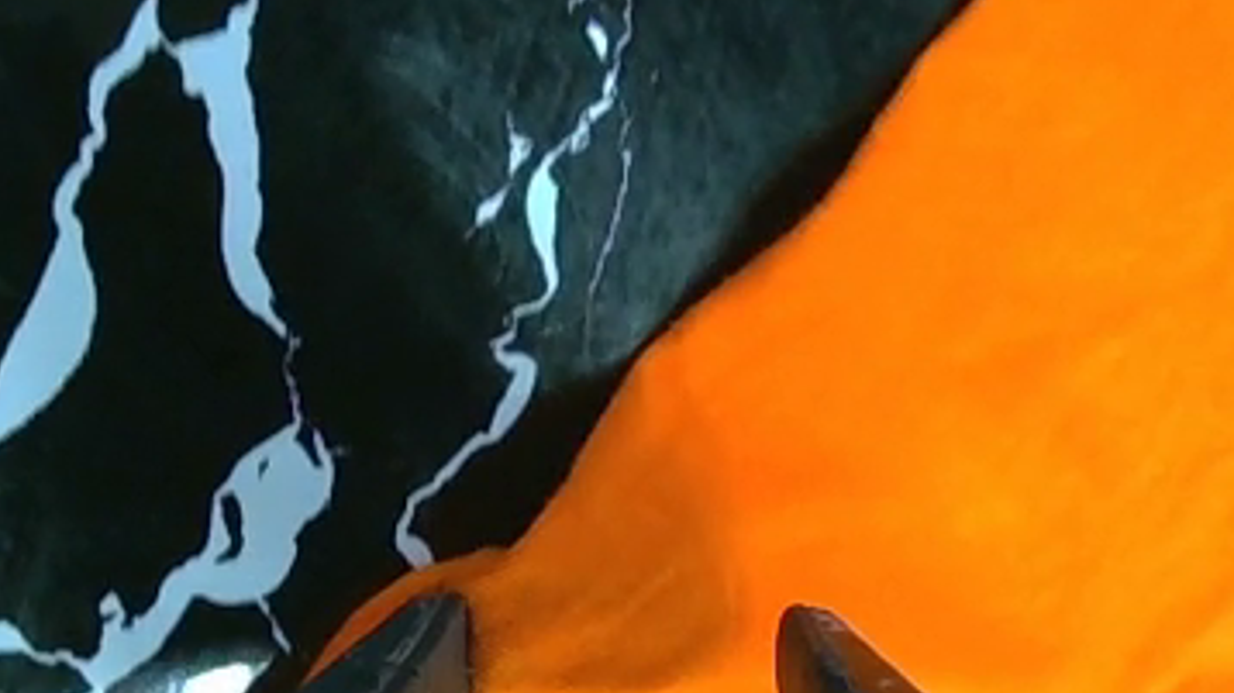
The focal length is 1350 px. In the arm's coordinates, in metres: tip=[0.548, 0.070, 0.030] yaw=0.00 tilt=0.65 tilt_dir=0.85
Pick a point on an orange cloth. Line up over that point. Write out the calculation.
Orange cloth: at (1184, 380)
Going straight down, the gripper lands at: (575, 586)
Gap right in the picture ≈ 0.093 m
Gap up in the picture ≈ 0.013 m
Picture right, in the arm's axes = (cos(yaw), sin(yaw)) = (cos(0.00), sin(0.00)) = (1.000, 0.000)
Picture up, in the arm's axes = (-sin(yaw), cos(yaw)) = (0.000, 1.000)
Move = gap right * picture right + gap up * picture up = 0.093 * (1.000, 0.000) + 0.013 * (0.000, 1.000) = (0.093, 0.013) m
Goal = tip + move = (0.548, 0.070) + (0.093, 0.013) = (0.641, 0.083) m
Length of the move = sqrt(0.093^2 + 0.013^2) = 0.094 m
Already lined up (within 0.02 m)? 0.094 >= 0.02, so no
